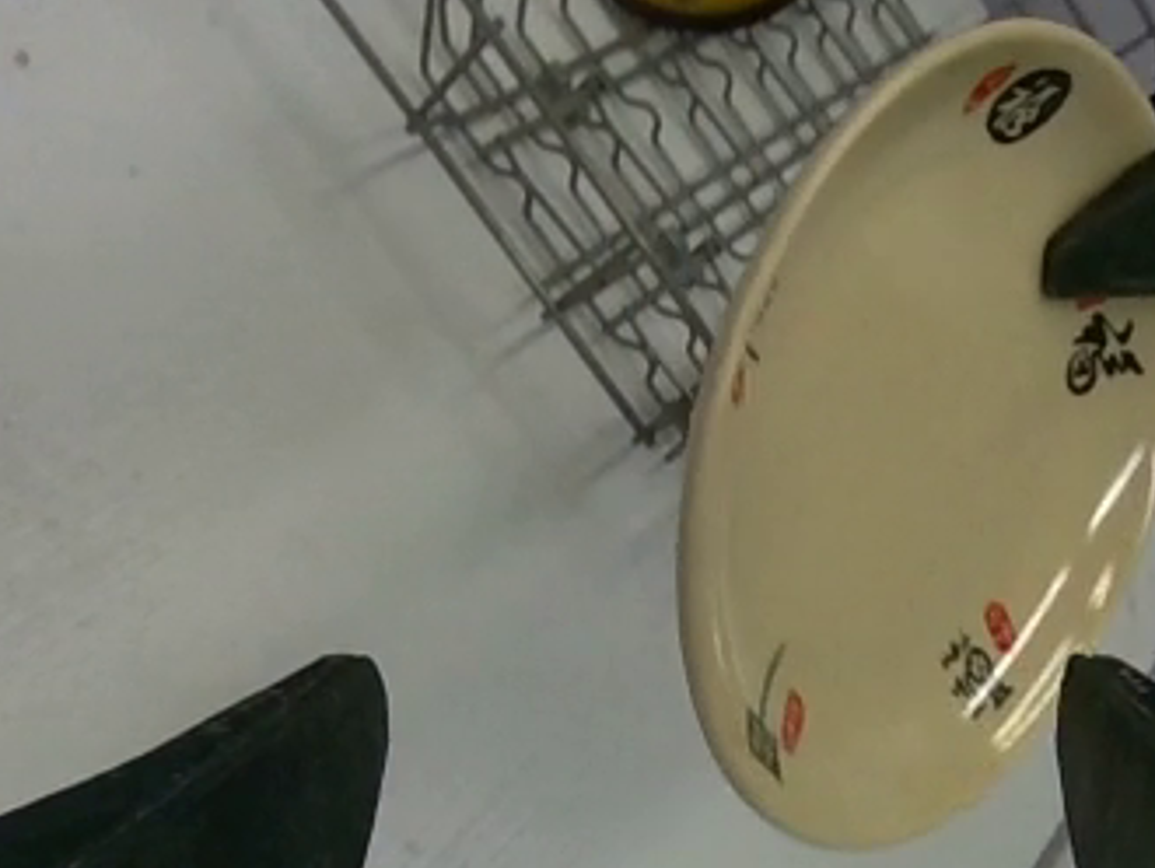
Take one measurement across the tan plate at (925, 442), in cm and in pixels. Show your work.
Real size ~ 14.4 cm
Edge pixels: (799, 834), (1067, 31)
Apparent size = sqrt((1067 - 799)**2 + (834 - 31)**2) = 847 px
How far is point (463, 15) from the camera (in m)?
0.553
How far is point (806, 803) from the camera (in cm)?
23.7
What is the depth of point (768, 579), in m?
0.235
